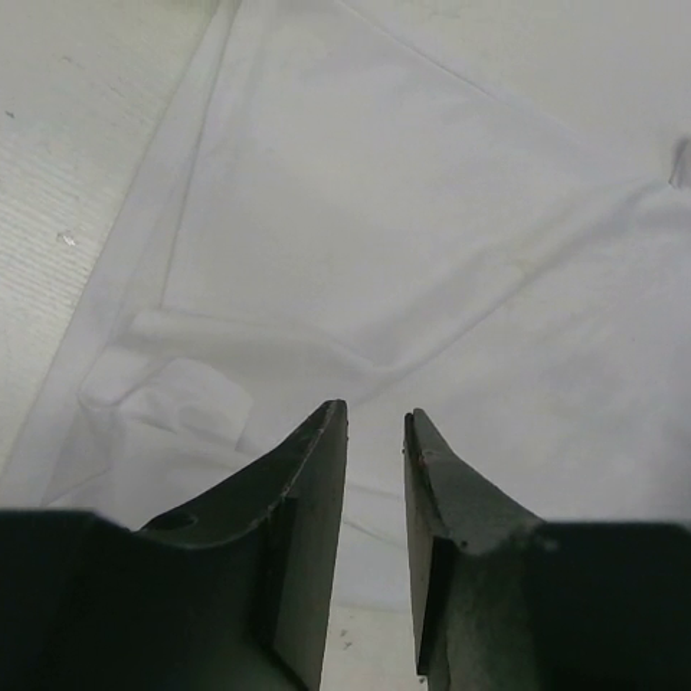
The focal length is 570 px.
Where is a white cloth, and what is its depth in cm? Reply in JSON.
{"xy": [400, 244], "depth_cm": 32.7}
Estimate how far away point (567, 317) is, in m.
0.387
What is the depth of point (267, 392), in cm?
29.1
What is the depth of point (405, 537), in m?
0.329
